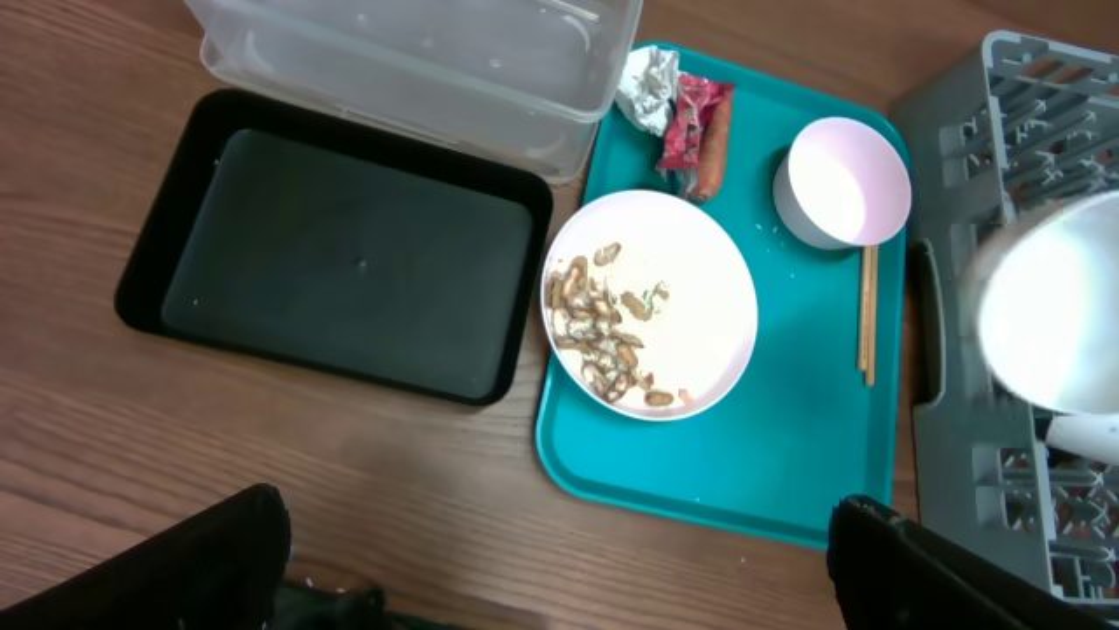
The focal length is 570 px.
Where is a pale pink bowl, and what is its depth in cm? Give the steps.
Position in the image: (841, 182)
Endpoints: (775, 182), (910, 182)
Apparent span = 910 - 775 = 135 px
Real span ≈ 12.4 cm
Depth = focal length · real span / apparent span = 570 · 12.4 / 135 = 52.4 cm
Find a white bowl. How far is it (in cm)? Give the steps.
Position in the image: (682, 252)
Endpoints: (566, 223), (731, 388)
Apparent span = √((731 - 566)² + (388 - 223)²) = 233 px
Real span ≈ 18.5 cm
Depth = focal length · real span / apparent span = 570 · 18.5 / 233 = 45.3 cm
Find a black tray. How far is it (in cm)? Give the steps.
Position in the image: (340, 245)
Endpoints: (307, 364), (363, 129)
Apparent span = √((363 - 307)² + (364 - 129)²) = 242 px
Real span ≈ 18.8 cm
Depth = focal length · real span / apparent span = 570 · 18.8 / 242 = 44.3 cm
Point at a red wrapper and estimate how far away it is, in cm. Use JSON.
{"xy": [701, 93], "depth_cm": 51.1}
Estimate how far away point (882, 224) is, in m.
0.499
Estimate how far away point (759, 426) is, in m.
0.474
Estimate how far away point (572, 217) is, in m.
0.445
